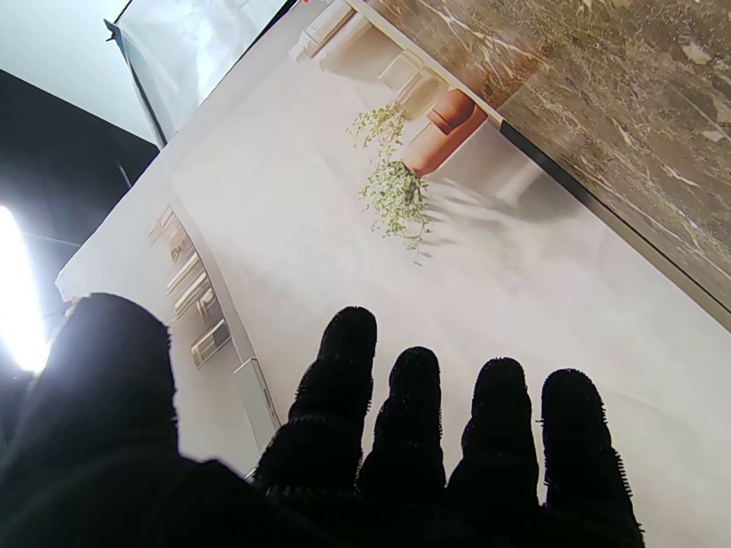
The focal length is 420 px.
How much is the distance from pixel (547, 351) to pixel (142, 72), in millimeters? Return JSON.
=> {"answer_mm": 3449}
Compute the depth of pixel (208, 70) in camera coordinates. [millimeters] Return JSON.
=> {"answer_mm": 2591}
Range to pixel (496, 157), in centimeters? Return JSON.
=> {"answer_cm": 67.7}
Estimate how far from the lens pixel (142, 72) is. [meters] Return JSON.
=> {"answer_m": 3.025}
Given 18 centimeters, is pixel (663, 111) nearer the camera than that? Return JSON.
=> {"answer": false}
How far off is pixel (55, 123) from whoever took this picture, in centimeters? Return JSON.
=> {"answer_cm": 355.8}
